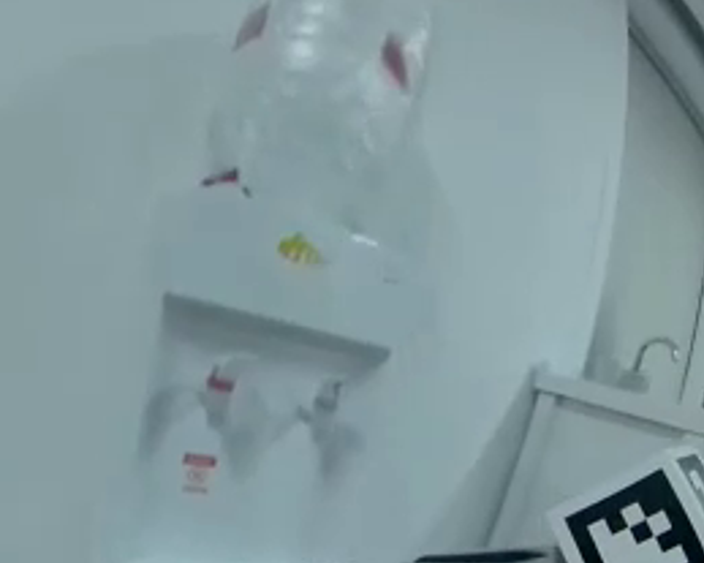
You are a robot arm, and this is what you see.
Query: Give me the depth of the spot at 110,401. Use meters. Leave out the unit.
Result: 0.624
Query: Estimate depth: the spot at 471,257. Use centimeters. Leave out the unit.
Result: 98.6
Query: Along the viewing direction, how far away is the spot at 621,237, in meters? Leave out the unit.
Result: 1.514
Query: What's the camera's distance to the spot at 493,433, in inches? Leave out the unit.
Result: 40.1
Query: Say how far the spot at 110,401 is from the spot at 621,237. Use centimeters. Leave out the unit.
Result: 178.0
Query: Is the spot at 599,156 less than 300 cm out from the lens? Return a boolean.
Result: True
